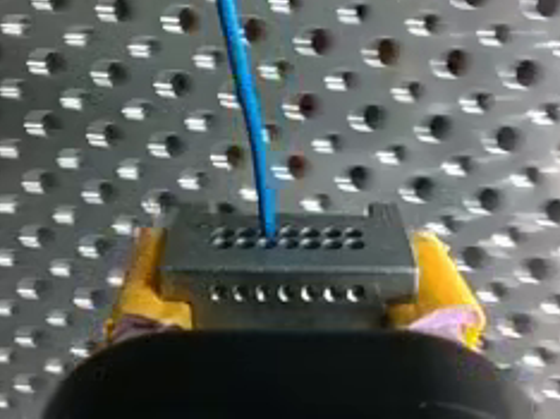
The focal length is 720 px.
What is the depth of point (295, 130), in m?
0.219
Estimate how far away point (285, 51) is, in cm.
21.2
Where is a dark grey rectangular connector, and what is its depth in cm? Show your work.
Location: (319, 278)
Opposite edges: (161, 266), (415, 266)
Size in the image = 415 - 161 = 254 px
Physical size ≈ 4.1 cm
Depth = focal length * physical size / size in the image = 720 * 4.1 / 254 = 11.6 cm
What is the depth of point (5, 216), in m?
0.241
